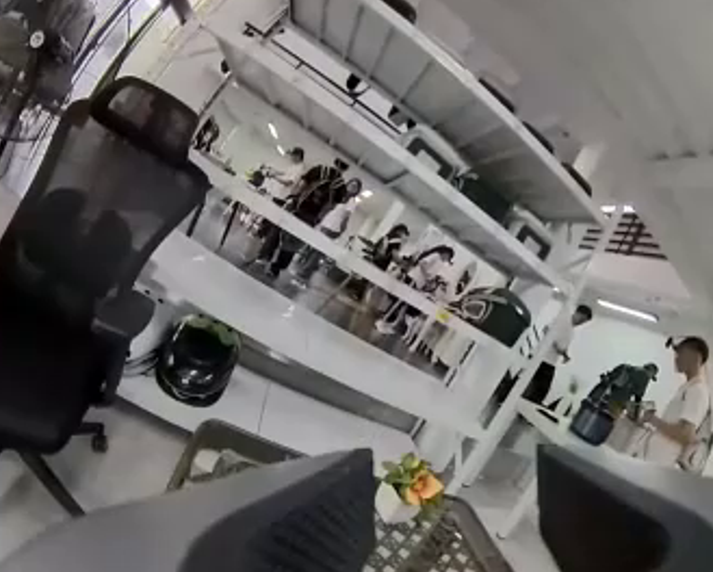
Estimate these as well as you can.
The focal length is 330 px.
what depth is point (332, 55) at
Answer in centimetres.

About 158.6cm.

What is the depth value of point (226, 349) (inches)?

Roughly 57.4in.

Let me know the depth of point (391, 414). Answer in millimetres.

Point (391, 414) sits about 2014mm away.

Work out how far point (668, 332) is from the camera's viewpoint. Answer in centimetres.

Close to 342.5cm.

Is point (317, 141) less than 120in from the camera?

yes

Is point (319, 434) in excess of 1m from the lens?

yes

